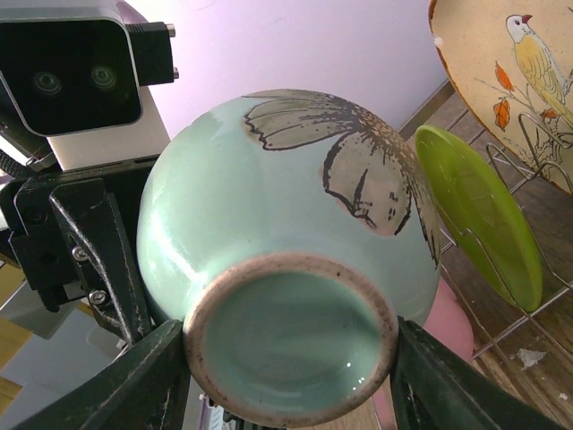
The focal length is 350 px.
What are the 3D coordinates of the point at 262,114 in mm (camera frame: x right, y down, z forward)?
(-7, -32, 110)

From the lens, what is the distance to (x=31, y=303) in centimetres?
102.0

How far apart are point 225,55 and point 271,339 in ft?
2.218

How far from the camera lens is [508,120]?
0.987ft

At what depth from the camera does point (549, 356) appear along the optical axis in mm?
235

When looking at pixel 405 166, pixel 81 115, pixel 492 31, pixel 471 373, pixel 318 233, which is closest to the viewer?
pixel 471 373

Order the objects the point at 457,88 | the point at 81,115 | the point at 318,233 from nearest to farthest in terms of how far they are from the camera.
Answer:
the point at 318,233 → the point at 81,115 → the point at 457,88

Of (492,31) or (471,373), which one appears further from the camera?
(492,31)

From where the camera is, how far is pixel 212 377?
8.7 centimetres

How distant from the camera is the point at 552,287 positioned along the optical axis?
0.262m

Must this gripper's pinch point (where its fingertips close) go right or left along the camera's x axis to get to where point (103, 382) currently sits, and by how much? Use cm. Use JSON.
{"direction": "left", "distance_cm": 3.3}

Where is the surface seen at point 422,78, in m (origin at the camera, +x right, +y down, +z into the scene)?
(0.275, -0.273, 0.694)

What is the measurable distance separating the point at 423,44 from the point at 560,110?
0.506 meters

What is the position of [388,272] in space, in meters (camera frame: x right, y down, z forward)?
(0.028, 0.015, 0.093)

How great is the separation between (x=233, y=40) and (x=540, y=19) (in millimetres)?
562

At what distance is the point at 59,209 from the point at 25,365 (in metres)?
4.059

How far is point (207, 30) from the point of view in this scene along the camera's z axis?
2.117 feet

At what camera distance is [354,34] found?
65.9 cm

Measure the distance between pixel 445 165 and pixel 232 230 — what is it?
0.241 meters

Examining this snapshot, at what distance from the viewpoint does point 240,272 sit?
80mm

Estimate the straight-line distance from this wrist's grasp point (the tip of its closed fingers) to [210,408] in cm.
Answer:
55.3

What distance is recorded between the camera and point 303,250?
0.264 feet

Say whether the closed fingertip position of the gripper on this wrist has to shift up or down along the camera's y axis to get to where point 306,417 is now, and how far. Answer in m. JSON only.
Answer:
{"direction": "down", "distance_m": 0.017}

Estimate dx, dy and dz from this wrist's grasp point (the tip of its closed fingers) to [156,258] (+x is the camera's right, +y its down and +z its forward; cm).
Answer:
(-3.8, -2.2, 0.2)

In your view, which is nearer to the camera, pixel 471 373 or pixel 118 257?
pixel 471 373

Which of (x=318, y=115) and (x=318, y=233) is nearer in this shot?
(x=318, y=233)

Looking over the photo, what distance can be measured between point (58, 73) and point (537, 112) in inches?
12.29
